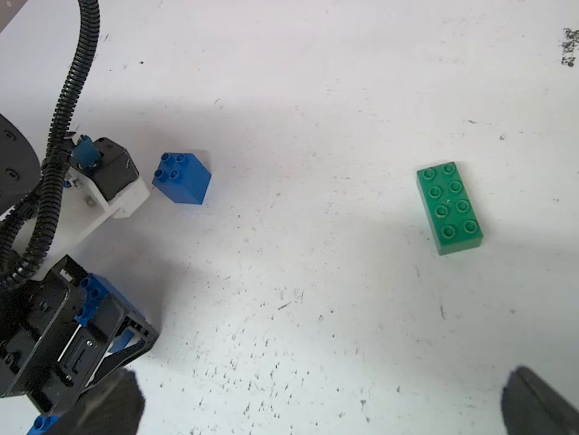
- Is the gripper located right or left of the small blue brick at x=183, y=177 in the camera view?
- right
- Tell me whether the small blue brick at x=183, y=177 is left or right of the green oblong studded brick at x=443, y=191 in the image.
- left
